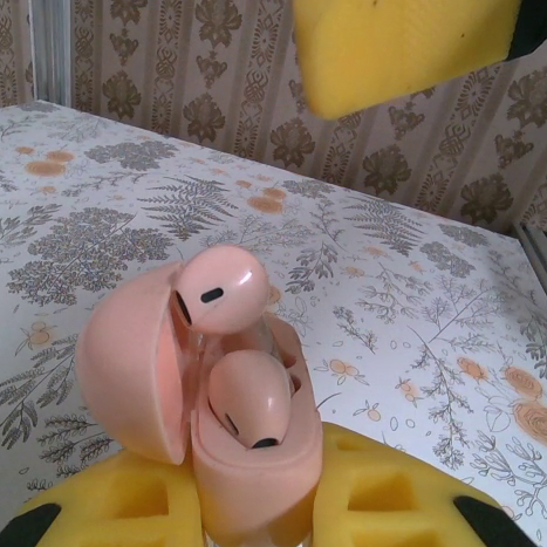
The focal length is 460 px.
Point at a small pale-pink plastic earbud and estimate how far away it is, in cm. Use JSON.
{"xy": [250, 383], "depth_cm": 6.7}
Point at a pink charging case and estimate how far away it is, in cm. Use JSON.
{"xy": [148, 401], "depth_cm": 5.9}
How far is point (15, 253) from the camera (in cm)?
34.4
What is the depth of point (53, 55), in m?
0.69
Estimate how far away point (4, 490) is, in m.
0.20
